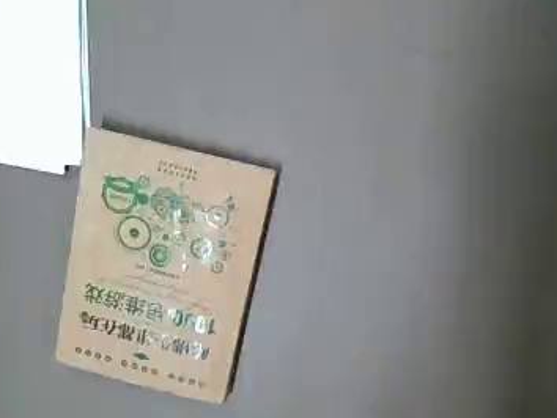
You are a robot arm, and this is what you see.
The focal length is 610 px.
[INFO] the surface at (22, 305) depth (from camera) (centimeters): 61
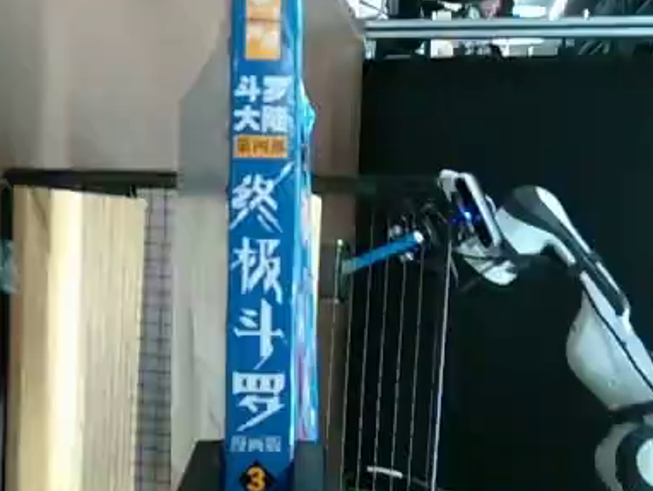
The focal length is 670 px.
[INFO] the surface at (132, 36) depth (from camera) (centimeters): 51
